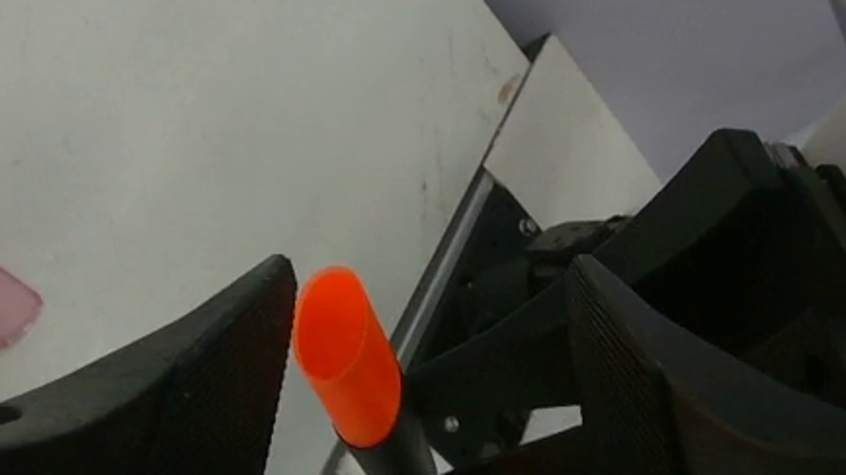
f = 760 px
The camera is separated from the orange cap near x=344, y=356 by 6 in.
